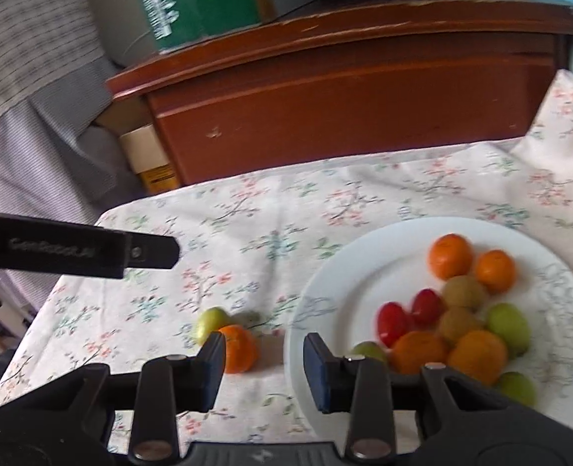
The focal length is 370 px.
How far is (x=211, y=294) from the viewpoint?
0.963 ft

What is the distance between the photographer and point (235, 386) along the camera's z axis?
0.733ft

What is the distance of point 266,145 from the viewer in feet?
1.255

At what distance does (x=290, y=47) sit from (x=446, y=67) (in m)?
0.145

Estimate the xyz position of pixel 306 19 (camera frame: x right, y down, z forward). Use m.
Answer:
(0.020, -0.181, 0.277)

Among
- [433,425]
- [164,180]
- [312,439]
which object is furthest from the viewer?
[164,180]

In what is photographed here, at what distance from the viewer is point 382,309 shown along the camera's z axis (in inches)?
8.58

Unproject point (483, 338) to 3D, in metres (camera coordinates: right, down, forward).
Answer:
(0.101, 0.051, 0.163)

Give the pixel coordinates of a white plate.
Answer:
(565,397)

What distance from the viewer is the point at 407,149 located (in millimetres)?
363

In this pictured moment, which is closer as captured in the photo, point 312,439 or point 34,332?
point 312,439

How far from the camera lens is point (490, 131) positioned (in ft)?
1.088

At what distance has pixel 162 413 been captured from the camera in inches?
2.56

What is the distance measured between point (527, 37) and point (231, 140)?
32.5cm

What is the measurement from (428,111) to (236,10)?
203 mm

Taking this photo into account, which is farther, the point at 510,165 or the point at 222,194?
the point at 222,194

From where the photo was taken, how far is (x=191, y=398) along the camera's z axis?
0.090 metres

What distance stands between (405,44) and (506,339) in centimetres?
25.5
